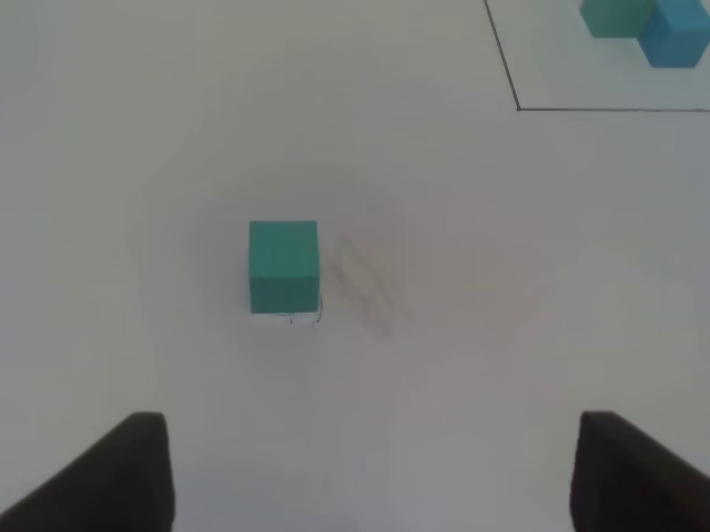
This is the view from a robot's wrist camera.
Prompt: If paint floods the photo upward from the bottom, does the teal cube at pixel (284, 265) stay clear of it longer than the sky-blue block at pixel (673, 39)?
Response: No.

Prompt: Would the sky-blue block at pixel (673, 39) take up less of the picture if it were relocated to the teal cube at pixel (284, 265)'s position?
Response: No.

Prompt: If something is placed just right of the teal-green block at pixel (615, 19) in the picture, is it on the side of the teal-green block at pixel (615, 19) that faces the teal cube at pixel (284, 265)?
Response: No.

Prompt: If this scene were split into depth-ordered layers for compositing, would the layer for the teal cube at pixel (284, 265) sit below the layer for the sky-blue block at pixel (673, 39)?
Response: No.

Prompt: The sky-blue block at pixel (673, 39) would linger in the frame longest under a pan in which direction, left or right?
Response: Right.

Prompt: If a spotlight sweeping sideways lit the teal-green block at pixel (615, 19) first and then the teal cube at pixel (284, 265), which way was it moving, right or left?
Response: Left.

